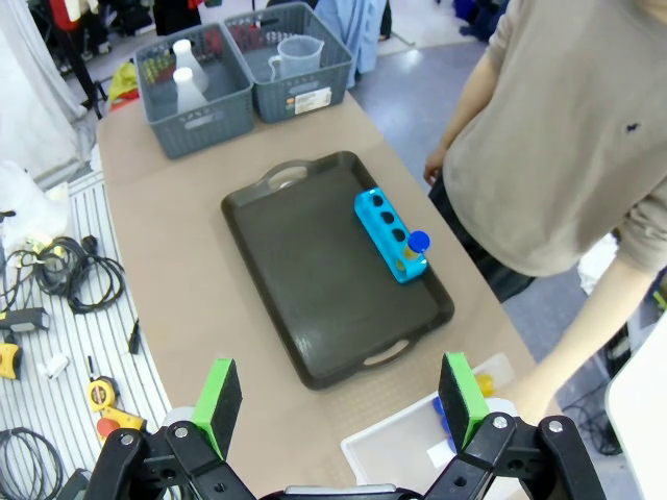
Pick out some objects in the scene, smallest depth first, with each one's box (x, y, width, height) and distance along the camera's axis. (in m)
- white plastic tray: [341, 354, 180, 146], 0.545 m
- yellow tape measure: [88, 377, 29, 34], 0.625 m
- dark brown tray: [222, 152, 231, 237], 0.628 m
- blue tube rack: [354, 188, 73, 95], 0.642 m
- white plastic bottle: [172, 39, 37, 55], 0.697 m
- gray plastic basket: [135, 24, 118, 134], 0.698 m
- white plastic bottle: [173, 68, 34, 46], 0.700 m
- black cable: [0, 235, 125, 79], 0.749 m
- clear plastic pitcher: [268, 35, 56, 45], 0.799 m
- gray plastic basket: [225, 2, 127, 121], 0.856 m
- black cable: [563, 381, 59, 75], 1.369 m
- light blue cloth: [315, 0, 72, 89], 1.595 m

